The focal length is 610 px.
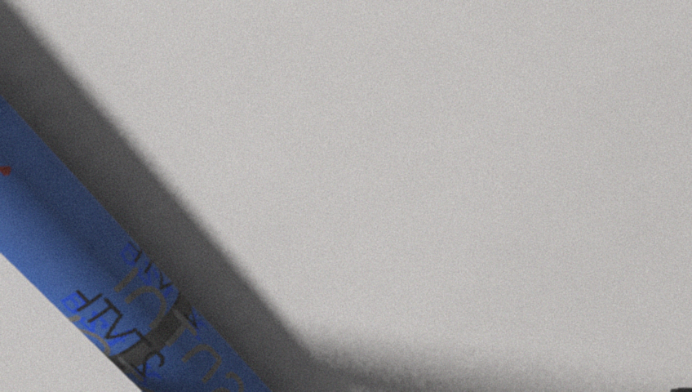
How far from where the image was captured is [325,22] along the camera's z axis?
0.276ft

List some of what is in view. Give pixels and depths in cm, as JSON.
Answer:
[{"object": "marker", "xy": [104, 275], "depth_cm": 8.8}]

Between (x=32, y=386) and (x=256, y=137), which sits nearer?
(x=256, y=137)

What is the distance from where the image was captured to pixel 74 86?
0.294 ft

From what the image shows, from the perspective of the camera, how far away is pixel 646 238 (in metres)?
0.10

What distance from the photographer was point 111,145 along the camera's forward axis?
0.306 ft

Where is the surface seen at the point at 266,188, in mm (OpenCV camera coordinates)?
(-12, -1, 95)

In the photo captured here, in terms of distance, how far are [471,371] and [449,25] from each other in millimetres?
60

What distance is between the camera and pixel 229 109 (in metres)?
0.09

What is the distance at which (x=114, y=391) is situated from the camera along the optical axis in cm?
11.4

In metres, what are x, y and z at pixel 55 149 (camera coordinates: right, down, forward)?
(-0.044, -0.007, 0.094)

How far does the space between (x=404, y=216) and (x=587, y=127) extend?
3.0 centimetres

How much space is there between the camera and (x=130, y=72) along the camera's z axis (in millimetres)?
88

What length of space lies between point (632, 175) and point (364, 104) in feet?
0.14

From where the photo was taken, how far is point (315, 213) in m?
0.10
